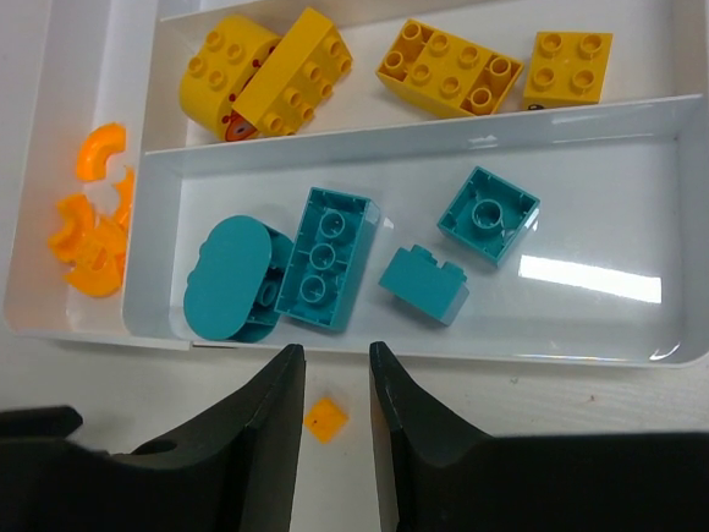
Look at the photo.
Query: What's the orange lego at (324, 421)'s width?
Result: 18 mm
Query: Measure how far the white tray at (613, 281) and the orange lego at (324, 421) are from each other.
Result: 146 mm
